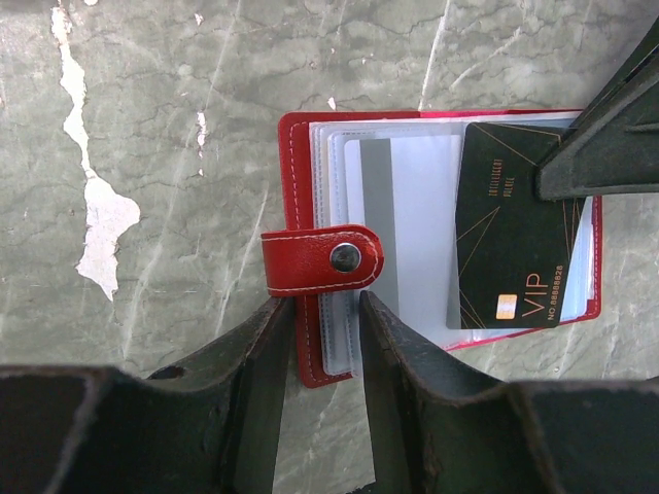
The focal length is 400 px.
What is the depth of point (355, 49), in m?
0.151
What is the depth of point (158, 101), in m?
0.129
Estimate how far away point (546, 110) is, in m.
0.188
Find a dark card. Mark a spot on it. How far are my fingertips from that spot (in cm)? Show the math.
Where the fingertips would meet: at (331, 300), depth ≈ 14.9 cm
Dark card: at (516, 237), depth ≈ 16.4 cm
Forward = object depth - fingertip depth = 16.4 - 14.9 = 1.5 cm
Right of the fingertips ≈ 7.6 cm
Down from the fingertips ≈ -2.4 cm
Total distance = √(forward² + right² + down²) = √(1.5² + 7.6² + (-2.4)²) = 8.1 cm
